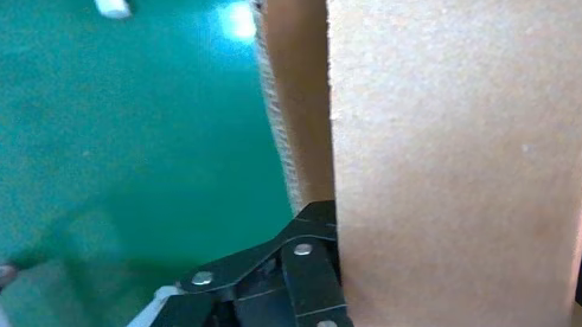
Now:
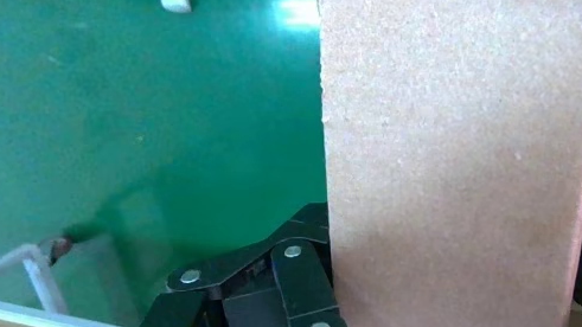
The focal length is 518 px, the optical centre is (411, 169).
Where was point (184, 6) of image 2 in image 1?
[123, 11]
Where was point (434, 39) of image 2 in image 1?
moved
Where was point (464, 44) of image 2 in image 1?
moved
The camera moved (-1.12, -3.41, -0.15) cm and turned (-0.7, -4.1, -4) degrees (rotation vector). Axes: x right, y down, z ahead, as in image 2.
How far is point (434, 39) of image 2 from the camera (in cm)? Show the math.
Match in image 1: it moved, so can't triangulate
Estimated depth ≈ 10.4 cm
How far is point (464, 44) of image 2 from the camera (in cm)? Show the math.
Match in image 1: it moved, so can't triangulate
Estimated depth ≈ 10.3 cm
